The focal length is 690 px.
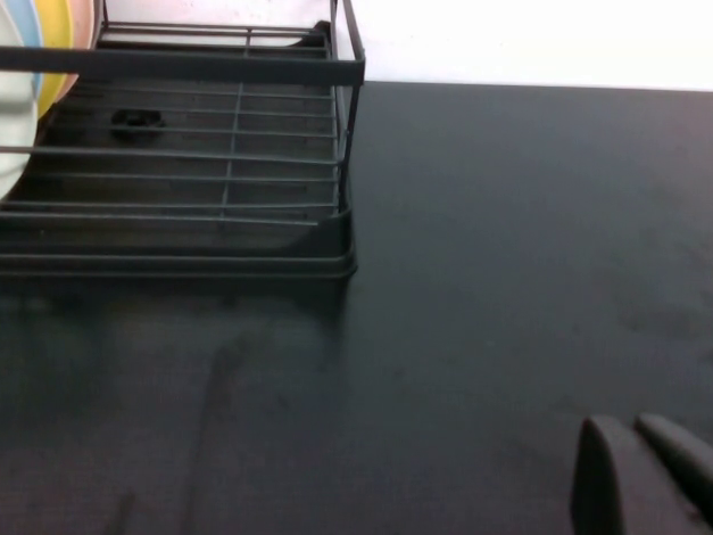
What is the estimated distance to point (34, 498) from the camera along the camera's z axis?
0.969 ft

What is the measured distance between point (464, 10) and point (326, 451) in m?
0.448

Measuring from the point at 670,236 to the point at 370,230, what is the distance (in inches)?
8.42

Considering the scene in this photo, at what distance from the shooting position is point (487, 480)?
1.069 ft

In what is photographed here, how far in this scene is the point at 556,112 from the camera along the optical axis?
0.618 meters

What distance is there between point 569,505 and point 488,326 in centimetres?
11.6

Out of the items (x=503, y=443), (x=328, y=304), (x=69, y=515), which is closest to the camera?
(x=69, y=515)

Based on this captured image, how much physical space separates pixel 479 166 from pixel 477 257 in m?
0.112

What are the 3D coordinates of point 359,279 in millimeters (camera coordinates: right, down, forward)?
(2, 7, 424)

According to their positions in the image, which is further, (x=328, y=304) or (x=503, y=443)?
(x=328, y=304)

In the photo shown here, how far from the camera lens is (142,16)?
0.619m

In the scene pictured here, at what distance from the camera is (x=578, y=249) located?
0.469 meters

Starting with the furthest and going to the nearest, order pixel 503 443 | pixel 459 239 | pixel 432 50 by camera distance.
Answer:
pixel 432 50, pixel 459 239, pixel 503 443

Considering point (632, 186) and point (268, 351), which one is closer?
point (268, 351)

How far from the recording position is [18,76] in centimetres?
39.2

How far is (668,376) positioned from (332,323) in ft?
0.624

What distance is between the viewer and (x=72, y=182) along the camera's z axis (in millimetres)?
453

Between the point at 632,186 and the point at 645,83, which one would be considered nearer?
the point at 632,186

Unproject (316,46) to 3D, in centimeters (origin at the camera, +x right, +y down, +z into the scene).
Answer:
(-3.7, -20.3, 64.1)

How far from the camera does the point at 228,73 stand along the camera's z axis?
331mm

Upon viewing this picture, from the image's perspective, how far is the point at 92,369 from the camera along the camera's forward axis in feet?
1.150

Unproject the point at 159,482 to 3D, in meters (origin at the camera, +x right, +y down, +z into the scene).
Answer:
(-0.088, 0.096, 0.307)

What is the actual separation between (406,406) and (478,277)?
118 millimetres
